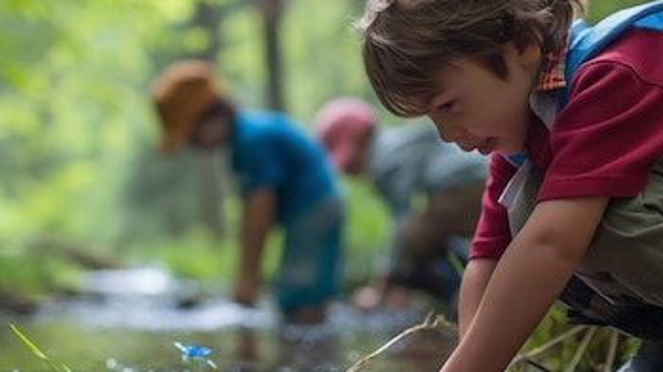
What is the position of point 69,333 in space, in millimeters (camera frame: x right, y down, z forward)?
(-1216, 682, 4175)

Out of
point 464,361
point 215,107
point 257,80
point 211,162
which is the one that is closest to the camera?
point 464,361

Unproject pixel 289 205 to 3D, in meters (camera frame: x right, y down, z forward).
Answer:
(-0.29, 0.14, 6.22)

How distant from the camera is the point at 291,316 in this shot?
5936 millimetres

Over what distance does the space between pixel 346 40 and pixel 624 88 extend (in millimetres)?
1231

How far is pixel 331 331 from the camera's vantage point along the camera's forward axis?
494 cm

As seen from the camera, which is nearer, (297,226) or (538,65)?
(538,65)

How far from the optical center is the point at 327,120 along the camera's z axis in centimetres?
689

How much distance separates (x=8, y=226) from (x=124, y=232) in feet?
29.8

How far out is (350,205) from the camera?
12.5 metres

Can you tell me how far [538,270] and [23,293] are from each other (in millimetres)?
5281

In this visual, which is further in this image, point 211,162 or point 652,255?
point 211,162

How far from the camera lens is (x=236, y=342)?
3.96 metres

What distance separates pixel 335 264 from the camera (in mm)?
6351

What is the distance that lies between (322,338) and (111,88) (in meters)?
6.16

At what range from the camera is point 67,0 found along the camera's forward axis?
9.46 metres

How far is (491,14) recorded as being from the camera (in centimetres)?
172

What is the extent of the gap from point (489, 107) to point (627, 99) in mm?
249

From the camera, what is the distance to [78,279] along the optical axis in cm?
950

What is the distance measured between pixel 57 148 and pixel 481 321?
863 inches

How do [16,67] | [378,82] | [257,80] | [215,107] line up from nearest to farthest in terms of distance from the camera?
[378,82] < [215,107] < [16,67] < [257,80]

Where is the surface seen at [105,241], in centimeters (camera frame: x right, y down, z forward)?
(-608, 151, 2436)

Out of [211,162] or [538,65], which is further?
[211,162]
